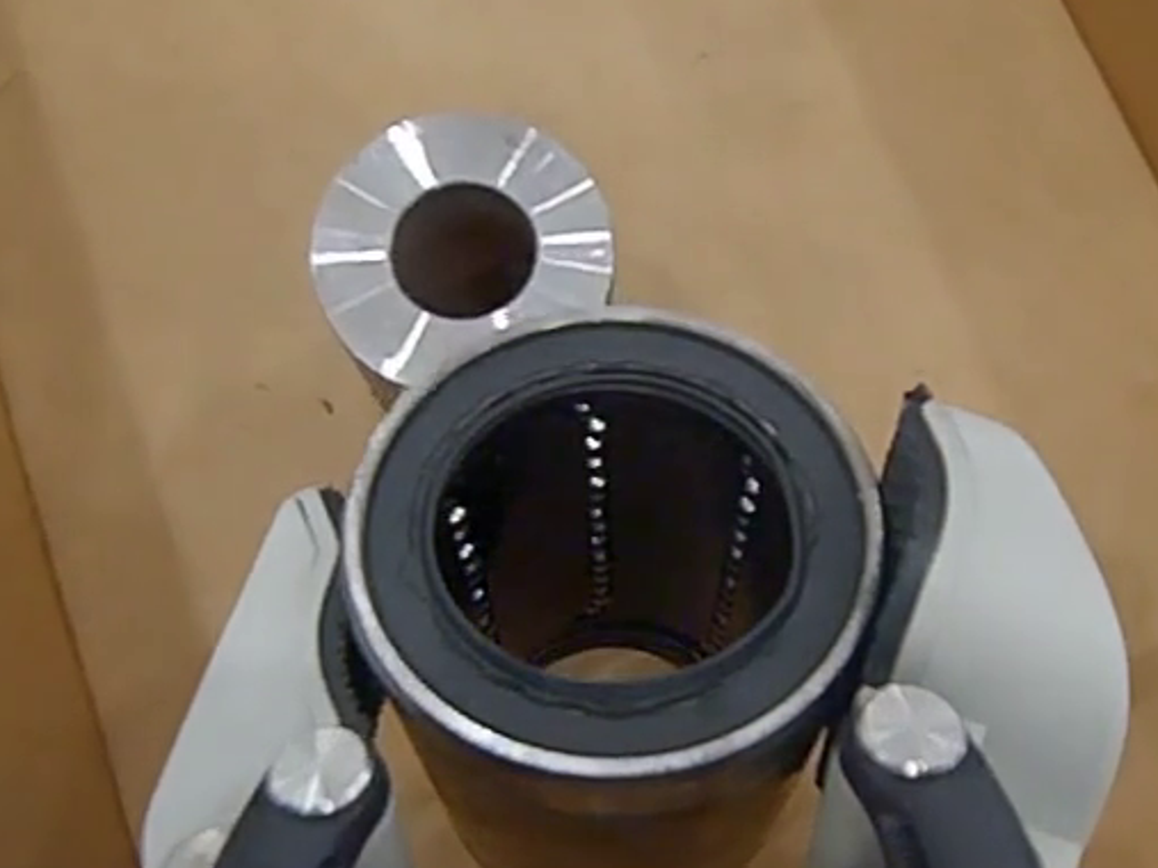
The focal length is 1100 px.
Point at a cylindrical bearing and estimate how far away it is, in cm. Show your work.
Location: (610, 734)
Endpoints: (406, 722), (872, 480)
Apparent size = √((872 - 406)² + (722 - 480)²) = 525 px
Physical size ≈ 4.9 cm
Distance = focal length × physical size / apparent size = 1100 × 4.9 / 525 = 10.3 cm
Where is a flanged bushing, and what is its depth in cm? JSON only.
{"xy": [572, 250], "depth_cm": 13.3}
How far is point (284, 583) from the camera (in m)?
0.107
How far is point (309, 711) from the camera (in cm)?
9.6
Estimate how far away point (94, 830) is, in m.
0.153
